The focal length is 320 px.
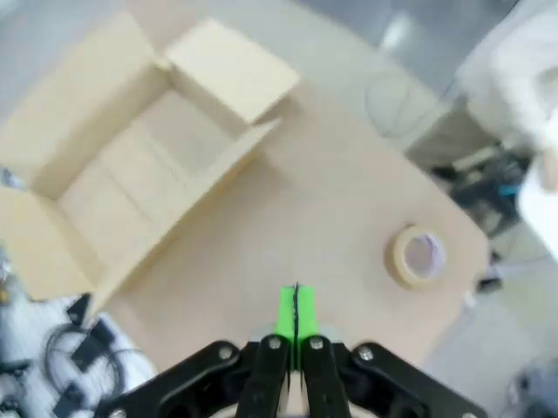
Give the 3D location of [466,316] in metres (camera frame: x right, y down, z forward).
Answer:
(0.947, 0.512, 1.365)

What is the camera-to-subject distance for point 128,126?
586 mm

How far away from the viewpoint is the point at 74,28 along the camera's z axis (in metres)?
1.812

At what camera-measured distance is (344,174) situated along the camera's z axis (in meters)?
0.565

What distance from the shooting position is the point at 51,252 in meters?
0.399

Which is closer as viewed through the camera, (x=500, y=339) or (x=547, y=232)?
(x=547, y=232)

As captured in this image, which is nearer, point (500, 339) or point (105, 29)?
point (105, 29)

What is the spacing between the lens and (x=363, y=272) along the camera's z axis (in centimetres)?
52.6

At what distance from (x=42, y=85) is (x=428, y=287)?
72.4 centimetres

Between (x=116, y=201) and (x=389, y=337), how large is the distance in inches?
21.82

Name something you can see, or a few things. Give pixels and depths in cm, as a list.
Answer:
- box (149, 166): 56.5 cm

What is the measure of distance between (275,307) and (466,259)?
371 millimetres

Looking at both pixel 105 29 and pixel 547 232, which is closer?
pixel 105 29

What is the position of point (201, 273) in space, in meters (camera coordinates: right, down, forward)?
(-0.133, 0.097, 0.521)

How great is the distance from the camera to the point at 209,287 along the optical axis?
51.6 centimetres

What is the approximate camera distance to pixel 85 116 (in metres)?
0.477

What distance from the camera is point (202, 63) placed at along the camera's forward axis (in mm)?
496

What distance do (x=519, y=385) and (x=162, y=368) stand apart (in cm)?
192.3
